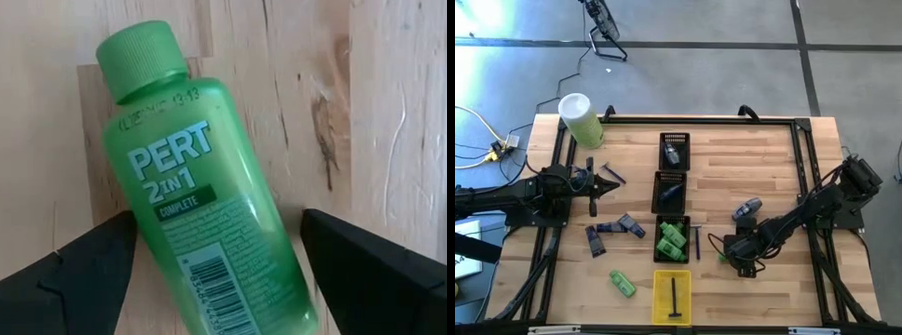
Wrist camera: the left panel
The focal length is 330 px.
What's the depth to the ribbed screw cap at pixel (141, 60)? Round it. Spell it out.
Eight centimetres.
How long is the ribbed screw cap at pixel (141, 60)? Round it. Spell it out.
Two centimetres.
